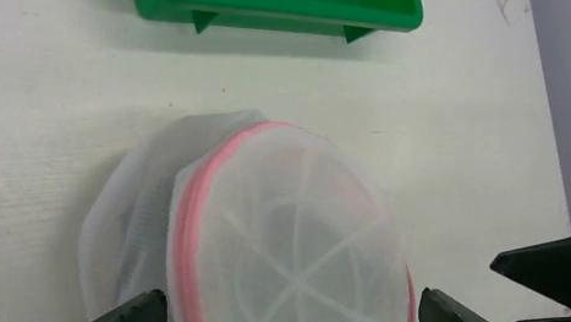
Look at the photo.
- Could you estimate how far the bag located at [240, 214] is from the camera?
A. 117 millimeters
B. 220 millimeters
- B. 220 millimeters
- Is the bag sitting left or right of the fingertips?
A. left
B. right
- A. left
